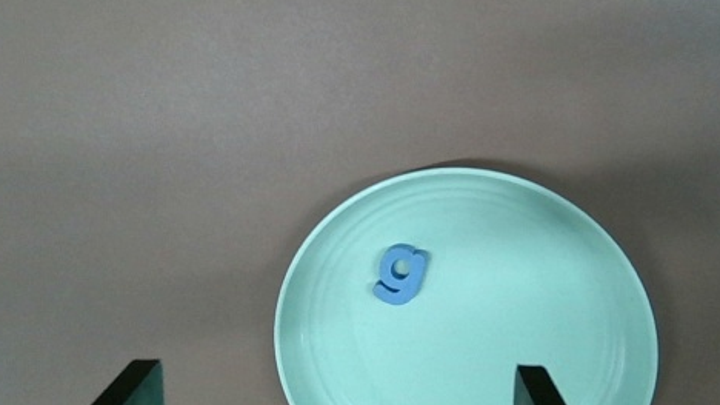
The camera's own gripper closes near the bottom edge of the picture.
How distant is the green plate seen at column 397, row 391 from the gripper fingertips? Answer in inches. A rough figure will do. 8 inches
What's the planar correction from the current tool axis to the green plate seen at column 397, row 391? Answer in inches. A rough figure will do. 1 inch to the right and 3 inches down
